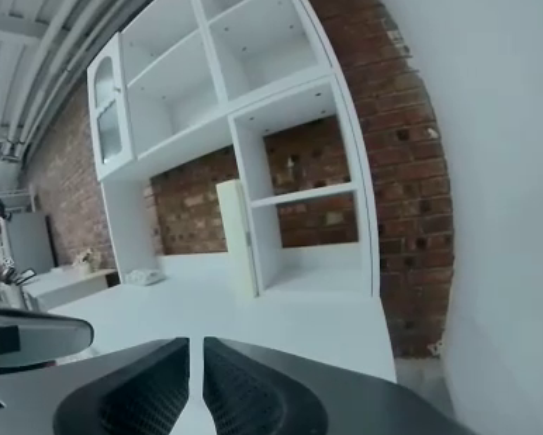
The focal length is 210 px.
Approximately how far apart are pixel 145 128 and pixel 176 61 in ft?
0.945

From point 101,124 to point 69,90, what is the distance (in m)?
1.485

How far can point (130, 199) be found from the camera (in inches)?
34.61

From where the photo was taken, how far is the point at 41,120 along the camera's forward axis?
52.89 inches

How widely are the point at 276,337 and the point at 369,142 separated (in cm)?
66.9

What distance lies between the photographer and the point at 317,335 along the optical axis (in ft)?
1.206

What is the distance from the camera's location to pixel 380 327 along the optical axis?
0.361m

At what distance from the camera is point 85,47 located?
0.956 m

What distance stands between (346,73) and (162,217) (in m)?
1.049

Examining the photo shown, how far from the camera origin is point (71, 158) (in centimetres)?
131.7

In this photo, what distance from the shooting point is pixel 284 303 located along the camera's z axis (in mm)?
507

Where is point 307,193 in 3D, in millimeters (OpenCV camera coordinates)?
(82, -54, 498)

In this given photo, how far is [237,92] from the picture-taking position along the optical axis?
0.597 m

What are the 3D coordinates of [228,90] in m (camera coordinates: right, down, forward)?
(-0.102, -0.359, 0.551)

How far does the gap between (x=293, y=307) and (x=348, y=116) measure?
44.2 centimetres

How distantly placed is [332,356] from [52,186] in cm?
277.3

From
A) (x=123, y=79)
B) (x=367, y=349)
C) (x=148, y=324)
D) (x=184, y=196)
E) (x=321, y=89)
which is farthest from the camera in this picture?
(x=184, y=196)

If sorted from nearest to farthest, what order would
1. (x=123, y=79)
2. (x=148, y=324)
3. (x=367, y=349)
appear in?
(x=367, y=349) → (x=148, y=324) → (x=123, y=79)

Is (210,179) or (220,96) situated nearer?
(220,96)

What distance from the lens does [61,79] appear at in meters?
1.058

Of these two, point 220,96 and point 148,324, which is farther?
point 220,96

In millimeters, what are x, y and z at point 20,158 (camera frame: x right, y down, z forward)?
(-3457, -983, 1628)

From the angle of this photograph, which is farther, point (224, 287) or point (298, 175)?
point (298, 175)
